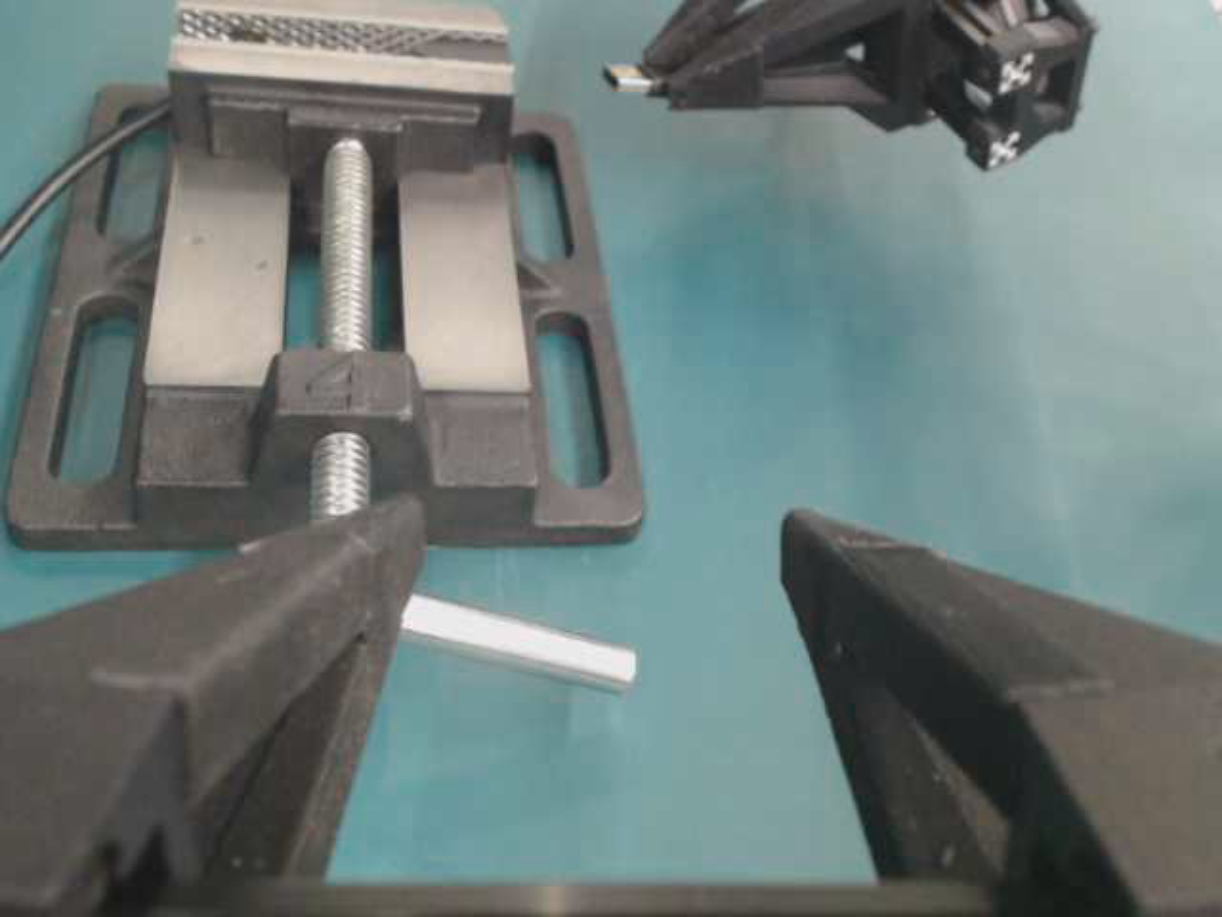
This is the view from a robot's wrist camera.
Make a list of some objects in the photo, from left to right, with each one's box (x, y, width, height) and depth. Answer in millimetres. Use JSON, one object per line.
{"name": "metal bench vise", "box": [8, 0, 635, 550], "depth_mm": 346}
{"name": "silver metal bar", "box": [401, 596, 237, 97], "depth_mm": 279}

